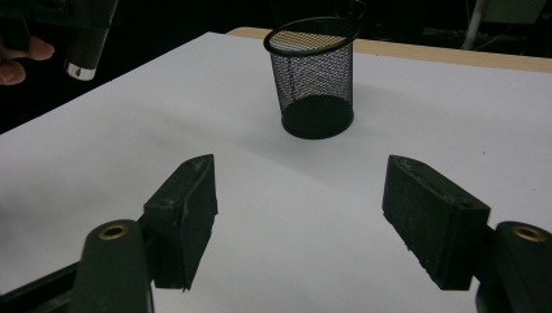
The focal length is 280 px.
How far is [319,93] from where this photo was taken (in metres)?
0.267

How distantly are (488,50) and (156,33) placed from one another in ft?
5.920

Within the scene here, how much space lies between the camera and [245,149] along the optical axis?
1.022ft

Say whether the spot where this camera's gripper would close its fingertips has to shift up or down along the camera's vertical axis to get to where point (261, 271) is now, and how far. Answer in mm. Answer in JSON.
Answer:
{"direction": "down", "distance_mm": 77}

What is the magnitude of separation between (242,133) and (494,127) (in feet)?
0.848

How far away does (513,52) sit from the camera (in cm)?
155.6

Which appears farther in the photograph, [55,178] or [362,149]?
[55,178]

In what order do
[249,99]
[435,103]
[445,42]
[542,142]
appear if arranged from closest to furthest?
[542,142] → [435,103] → [249,99] → [445,42]

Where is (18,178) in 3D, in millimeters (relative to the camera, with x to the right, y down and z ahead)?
(-311, 27, 340)

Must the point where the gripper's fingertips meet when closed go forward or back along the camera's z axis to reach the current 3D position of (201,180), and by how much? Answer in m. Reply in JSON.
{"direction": "back", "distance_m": 0.032}

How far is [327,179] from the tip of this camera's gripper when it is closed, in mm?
153

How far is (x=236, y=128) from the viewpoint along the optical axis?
0.344m

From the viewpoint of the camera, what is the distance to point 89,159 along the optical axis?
34.6cm

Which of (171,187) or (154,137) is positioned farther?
(154,137)

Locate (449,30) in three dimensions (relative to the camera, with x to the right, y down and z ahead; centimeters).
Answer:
(110.4, -79.3, 177.8)

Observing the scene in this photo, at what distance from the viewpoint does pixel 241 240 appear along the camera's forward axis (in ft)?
0.745

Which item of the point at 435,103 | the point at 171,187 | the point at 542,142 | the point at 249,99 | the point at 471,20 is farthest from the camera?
the point at 471,20

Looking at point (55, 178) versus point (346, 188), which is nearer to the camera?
point (346, 188)

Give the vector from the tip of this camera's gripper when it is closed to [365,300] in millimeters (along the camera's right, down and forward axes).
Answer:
(48, 86, 67)

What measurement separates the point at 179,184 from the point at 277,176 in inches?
7.87

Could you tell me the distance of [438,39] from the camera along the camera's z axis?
181.0cm

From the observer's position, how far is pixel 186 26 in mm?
1412

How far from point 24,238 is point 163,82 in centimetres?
29.3

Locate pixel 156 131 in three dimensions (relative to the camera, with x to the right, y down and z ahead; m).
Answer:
(-0.155, -0.032, 0.369)

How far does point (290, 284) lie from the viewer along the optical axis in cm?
19.5

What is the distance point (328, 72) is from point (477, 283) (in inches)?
7.50

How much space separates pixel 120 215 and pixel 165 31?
1295 millimetres
